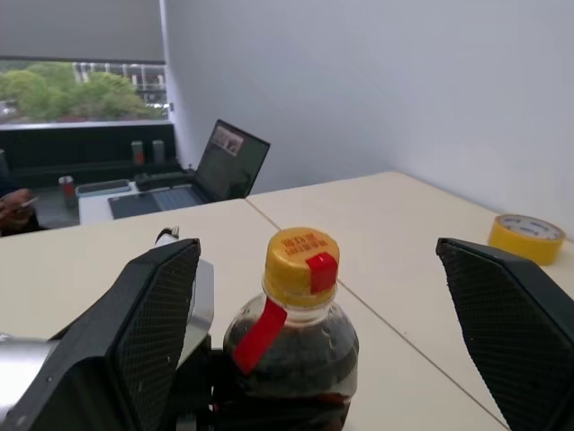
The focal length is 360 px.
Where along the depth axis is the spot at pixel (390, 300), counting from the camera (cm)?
39.8 centimeters
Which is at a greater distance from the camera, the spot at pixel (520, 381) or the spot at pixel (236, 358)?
the spot at pixel (236, 358)
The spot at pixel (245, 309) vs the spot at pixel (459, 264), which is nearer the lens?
the spot at pixel (459, 264)
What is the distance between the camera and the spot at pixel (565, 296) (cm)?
6.7 centimeters
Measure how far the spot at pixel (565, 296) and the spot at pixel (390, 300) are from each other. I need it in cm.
34.6 centimeters
